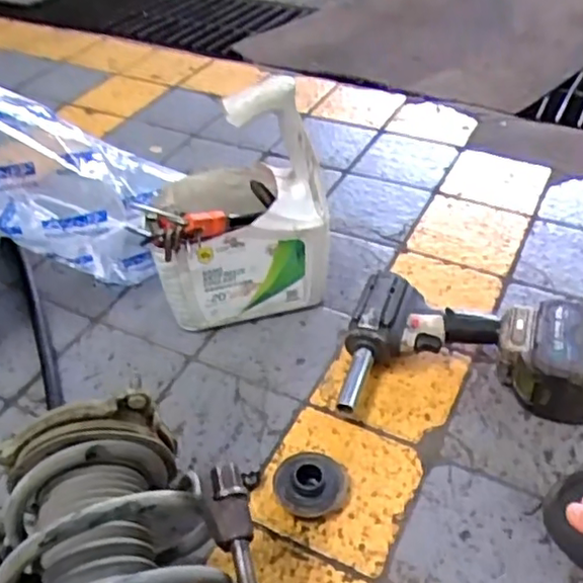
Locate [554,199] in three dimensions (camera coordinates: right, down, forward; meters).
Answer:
(0.406, -0.142, 1.021)

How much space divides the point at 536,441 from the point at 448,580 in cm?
18.8

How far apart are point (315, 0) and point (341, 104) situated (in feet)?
3.608

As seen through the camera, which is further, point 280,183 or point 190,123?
point 190,123

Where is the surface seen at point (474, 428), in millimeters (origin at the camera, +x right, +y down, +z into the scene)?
(199, 150, 724)

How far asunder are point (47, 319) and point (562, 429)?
25.96 inches

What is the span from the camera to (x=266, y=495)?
67.0 centimetres

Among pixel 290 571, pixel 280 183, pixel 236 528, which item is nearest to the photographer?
pixel 236 528

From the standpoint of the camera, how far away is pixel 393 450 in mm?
703

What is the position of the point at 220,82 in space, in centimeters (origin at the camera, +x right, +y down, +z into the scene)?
(-16.8, -49.2, 154.5)

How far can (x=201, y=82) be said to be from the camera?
155.3cm

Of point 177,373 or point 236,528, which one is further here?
point 177,373

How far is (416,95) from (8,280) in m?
0.880

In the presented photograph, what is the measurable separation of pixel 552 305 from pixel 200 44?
1.582m

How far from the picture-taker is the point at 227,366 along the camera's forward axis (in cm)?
81.3

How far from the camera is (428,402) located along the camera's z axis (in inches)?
29.57

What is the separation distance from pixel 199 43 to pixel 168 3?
1.593 ft

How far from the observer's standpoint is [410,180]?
1102mm

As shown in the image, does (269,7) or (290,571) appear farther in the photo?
(269,7)

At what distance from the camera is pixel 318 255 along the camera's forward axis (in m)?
0.834

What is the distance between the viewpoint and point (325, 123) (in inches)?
50.75

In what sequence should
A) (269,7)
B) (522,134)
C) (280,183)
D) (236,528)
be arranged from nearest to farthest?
(236,528), (280,183), (522,134), (269,7)

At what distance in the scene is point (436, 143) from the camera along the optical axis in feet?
3.857
